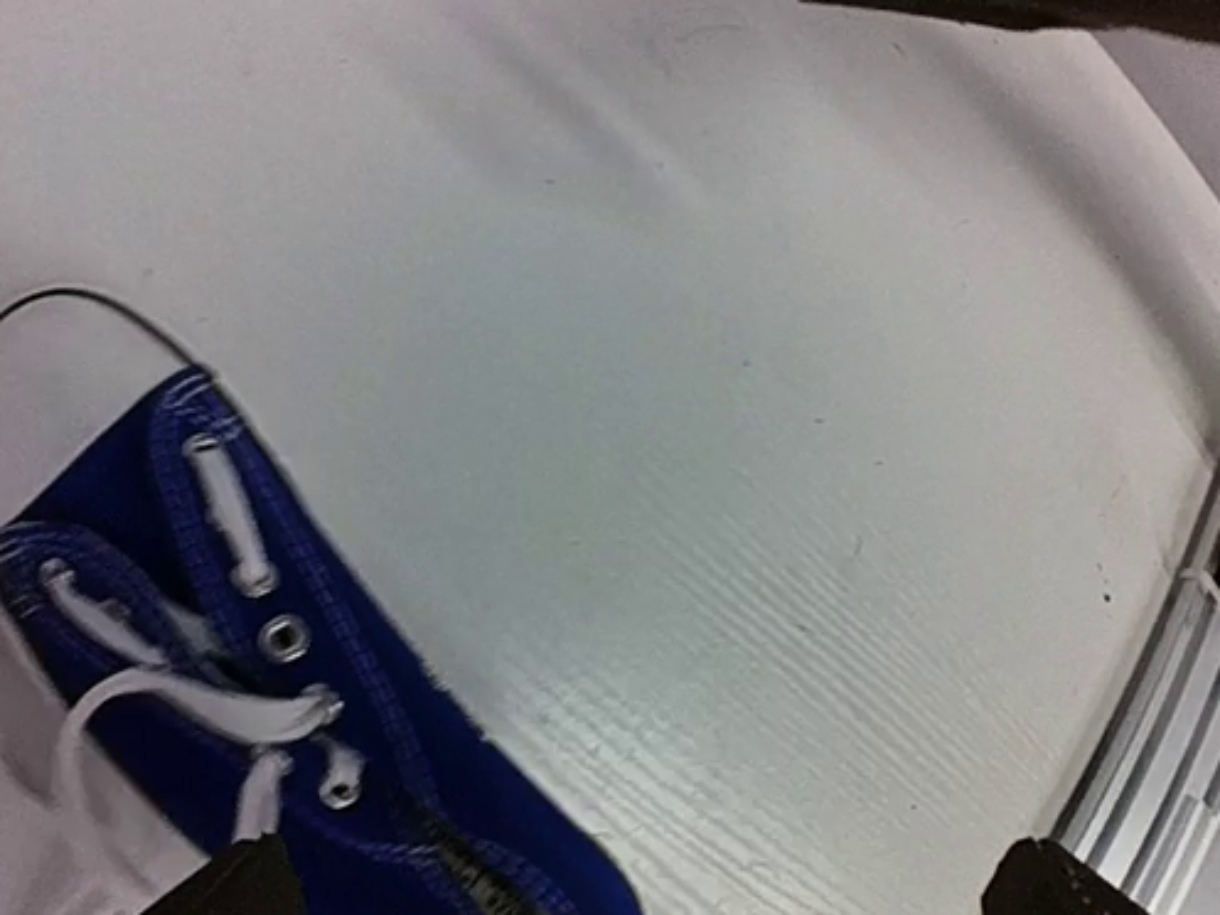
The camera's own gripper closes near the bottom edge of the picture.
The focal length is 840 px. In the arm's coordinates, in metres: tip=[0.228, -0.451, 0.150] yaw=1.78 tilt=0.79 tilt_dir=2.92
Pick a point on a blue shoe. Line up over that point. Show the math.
Blue shoe: pixel (173, 584)
Where the gripper would land: (498, 796)
Error right in the picture ≈ -0.075 m
Error up in the picture ≈ 0.042 m
Picture right, in the arm's axes = (cos(yaw), sin(yaw)) = (cos(1.78), sin(1.78)) = (-0.208, 0.978)
Picture up, in the arm's axes = (-sin(yaw), cos(yaw)) = (-0.978, -0.208)
Move = error right × picture right + error up × picture up = -0.075 × (-0.208, 0.978) + 0.042 × (-0.978, -0.208) = (-0.025, -0.082) m
New position = tip + move = (0.228, -0.451) + (-0.025, -0.082) = (0.203, -0.533) m
Length of the move = √((-0.025)² + (-0.082)²) = 0.086 m
Already lined up (within 0.02 m)? 0.086 ≥ 0.02, so no
